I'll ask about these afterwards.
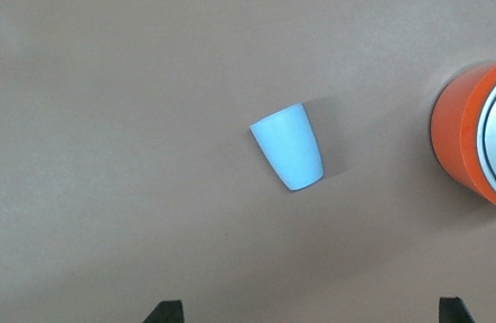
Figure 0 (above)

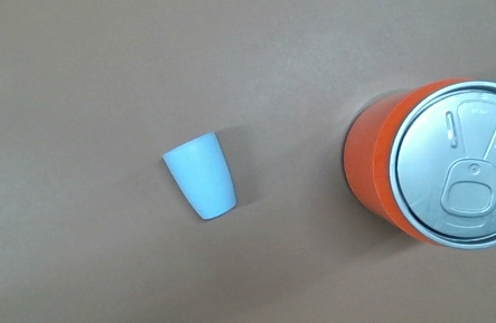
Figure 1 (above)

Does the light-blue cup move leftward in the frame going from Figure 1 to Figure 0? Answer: no
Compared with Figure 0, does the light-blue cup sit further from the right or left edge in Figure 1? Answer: right
